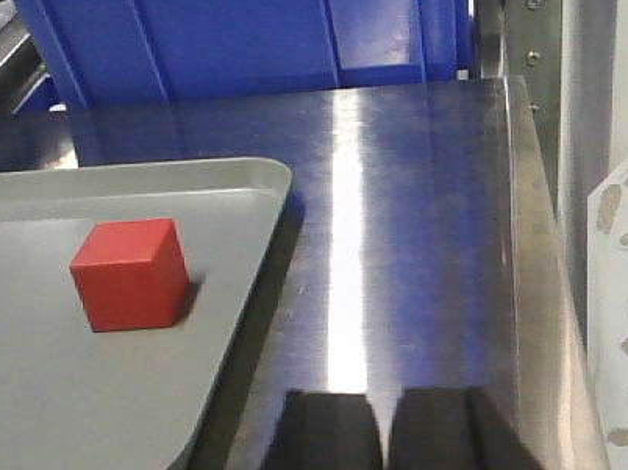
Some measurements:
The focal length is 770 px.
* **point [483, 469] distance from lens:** 9.1 cm
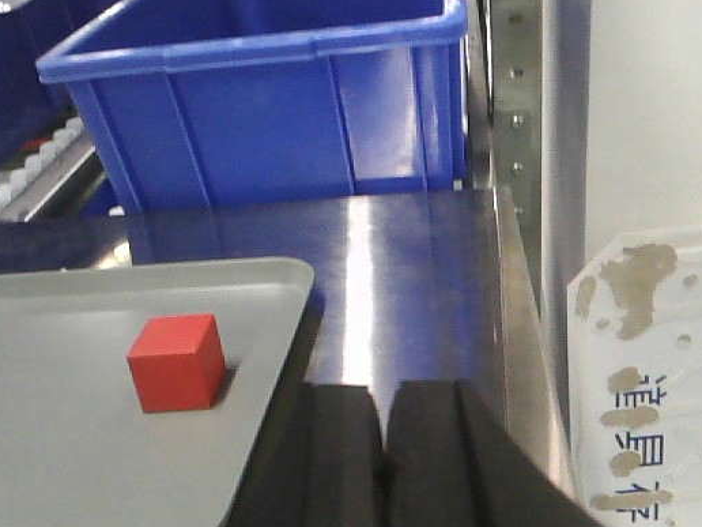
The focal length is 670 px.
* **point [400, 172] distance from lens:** 58.6 cm
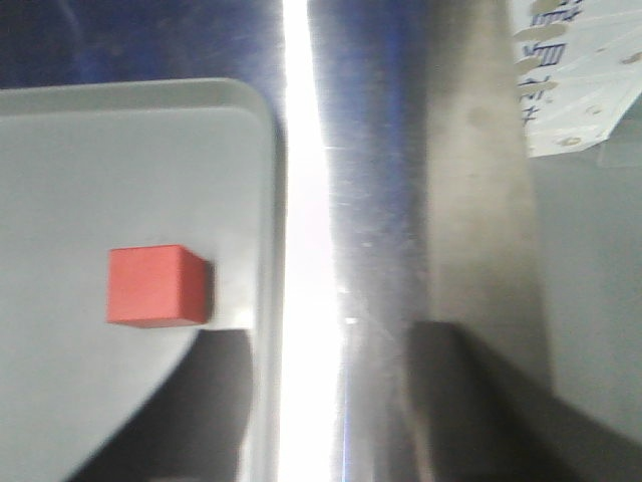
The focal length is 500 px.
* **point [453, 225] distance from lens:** 27.0 cm
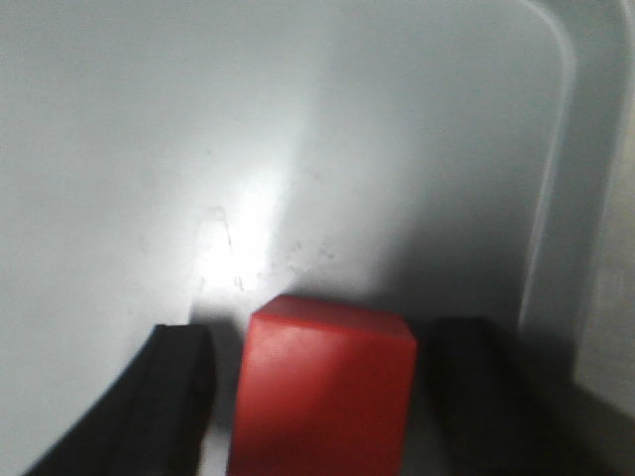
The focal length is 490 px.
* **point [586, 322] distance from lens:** 12.6 cm
